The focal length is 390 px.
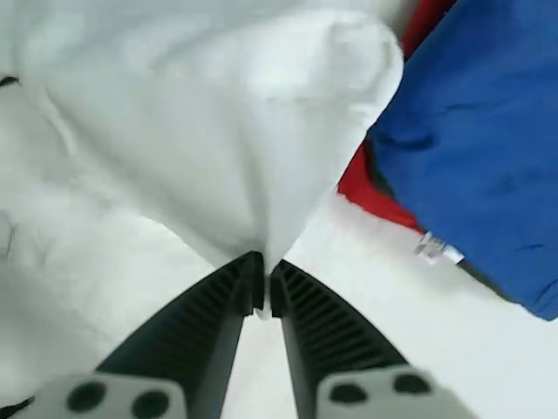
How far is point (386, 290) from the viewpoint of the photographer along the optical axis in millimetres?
267

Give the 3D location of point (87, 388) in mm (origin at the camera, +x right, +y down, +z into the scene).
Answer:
(-34, 34, 73)

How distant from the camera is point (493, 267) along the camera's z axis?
0.211 meters

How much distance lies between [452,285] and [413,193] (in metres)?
0.118

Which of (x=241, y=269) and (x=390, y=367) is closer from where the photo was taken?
(x=390, y=367)

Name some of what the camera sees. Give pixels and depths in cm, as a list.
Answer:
- red shirt (366,187): 22.1 cm
- blue shirt (488,148): 17.8 cm

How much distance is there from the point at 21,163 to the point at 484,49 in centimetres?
24.3

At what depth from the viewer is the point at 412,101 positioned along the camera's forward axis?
173 millimetres

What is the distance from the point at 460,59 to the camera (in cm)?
16.8

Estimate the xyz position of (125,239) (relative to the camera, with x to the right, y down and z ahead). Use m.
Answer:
(-0.091, 0.021, 0.243)

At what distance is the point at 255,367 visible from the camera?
10.87 inches

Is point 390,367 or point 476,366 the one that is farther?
point 476,366

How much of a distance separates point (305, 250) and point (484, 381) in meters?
0.174

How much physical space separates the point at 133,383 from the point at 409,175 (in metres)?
0.145

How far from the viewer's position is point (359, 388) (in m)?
0.075

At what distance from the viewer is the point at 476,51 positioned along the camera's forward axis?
0.167 metres

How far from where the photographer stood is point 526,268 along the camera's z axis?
209mm

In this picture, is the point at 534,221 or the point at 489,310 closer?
the point at 534,221
